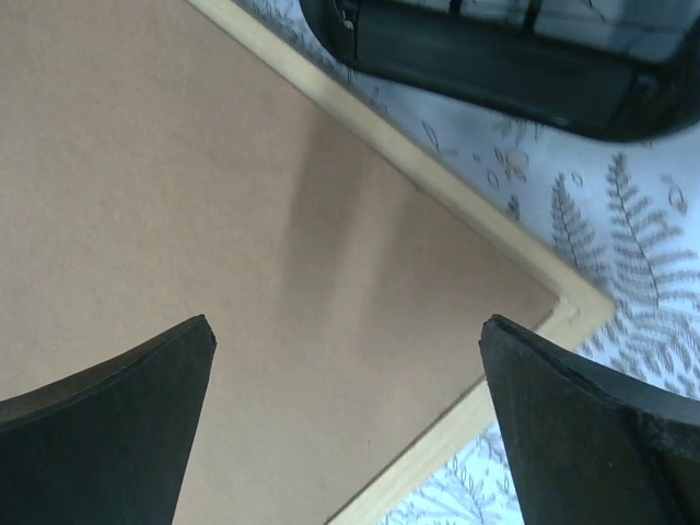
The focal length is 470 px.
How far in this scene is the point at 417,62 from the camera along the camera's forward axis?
161mm

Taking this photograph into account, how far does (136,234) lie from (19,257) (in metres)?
0.096

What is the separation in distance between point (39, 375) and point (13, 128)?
0.152 m

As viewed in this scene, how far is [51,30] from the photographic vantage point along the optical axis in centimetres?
22.4

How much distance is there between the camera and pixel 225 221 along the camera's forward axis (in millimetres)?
212

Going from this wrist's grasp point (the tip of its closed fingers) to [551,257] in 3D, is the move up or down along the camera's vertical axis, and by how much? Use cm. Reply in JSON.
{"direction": "up", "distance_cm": 2.2}

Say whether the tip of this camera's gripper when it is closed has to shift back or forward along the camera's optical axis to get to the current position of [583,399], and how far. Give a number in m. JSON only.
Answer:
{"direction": "back", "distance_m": 0.065}

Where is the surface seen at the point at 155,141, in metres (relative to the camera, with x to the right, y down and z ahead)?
(-0.089, -0.055, 0.216)

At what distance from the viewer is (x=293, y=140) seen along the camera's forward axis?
0.190 metres

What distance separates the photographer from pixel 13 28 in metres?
0.233

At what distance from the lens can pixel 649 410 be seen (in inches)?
2.84

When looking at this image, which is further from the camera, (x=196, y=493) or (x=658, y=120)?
(x=196, y=493)

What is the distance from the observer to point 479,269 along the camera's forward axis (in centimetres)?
17.7

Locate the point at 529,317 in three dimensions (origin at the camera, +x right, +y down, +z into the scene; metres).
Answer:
(0.067, 0.020, 0.175)

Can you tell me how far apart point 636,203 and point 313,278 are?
0.125 metres

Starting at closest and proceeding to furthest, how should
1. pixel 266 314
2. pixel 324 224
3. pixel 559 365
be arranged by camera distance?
pixel 559 365 → pixel 324 224 → pixel 266 314

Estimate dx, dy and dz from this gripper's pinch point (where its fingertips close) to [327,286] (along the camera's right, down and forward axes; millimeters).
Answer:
(-8, -10, 53)

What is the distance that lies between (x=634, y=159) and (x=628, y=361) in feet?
0.247

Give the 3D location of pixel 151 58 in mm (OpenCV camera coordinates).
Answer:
(-87, -89, 206)

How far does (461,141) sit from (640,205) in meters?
0.067

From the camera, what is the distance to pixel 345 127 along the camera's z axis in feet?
0.592

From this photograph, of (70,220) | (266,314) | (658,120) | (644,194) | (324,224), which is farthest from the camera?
(70,220)

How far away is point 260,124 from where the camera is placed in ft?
0.634

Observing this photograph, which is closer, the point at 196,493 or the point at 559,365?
the point at 559,365

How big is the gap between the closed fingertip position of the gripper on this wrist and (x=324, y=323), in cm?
5.9

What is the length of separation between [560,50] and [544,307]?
0.086 metres

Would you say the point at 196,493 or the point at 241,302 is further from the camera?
the point at 196,493
